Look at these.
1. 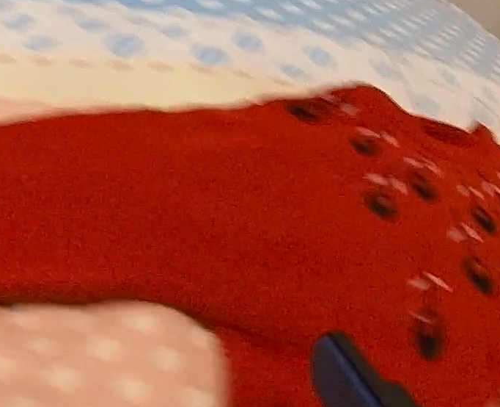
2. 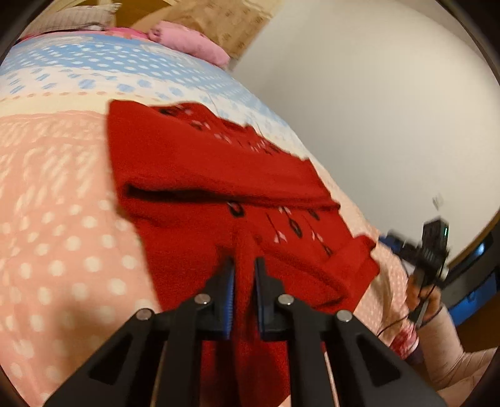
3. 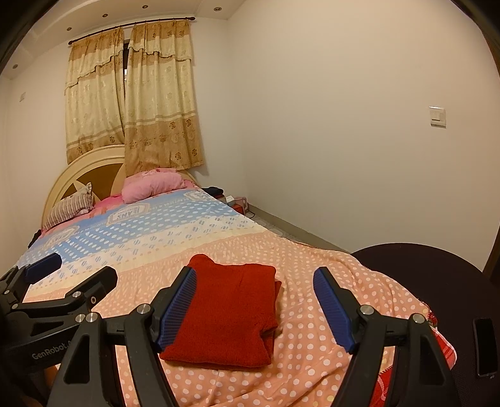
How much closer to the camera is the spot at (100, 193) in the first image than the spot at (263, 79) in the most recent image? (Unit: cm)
139.4 centimeters
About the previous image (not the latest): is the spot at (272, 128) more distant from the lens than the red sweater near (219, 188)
Yes
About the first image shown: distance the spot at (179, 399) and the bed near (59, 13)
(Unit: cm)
38.9 centimeters
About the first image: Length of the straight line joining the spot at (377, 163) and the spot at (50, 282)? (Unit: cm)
21.6 centimeters
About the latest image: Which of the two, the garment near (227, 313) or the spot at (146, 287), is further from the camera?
The spot at (146, 287)
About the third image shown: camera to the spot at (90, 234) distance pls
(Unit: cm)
82.9 centimeters
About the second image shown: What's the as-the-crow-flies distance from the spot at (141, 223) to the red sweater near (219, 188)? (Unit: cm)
7.1 centimeters
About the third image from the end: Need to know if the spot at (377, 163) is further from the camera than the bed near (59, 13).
No
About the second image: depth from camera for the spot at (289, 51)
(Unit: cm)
153.5 centimeters
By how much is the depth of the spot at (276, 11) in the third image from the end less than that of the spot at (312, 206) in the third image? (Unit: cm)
105.4 centimeters
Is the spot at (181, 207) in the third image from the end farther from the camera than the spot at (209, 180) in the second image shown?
Yes
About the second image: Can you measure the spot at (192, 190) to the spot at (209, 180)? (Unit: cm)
1.6 centimeters
